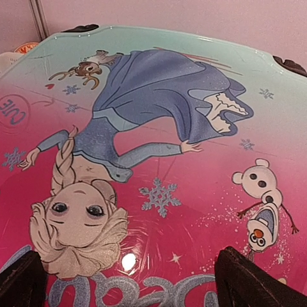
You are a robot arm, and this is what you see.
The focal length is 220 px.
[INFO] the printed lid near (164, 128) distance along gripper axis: 0.082 m
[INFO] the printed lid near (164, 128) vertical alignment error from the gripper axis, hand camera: Up: 0.038 m
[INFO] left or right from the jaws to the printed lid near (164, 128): Right
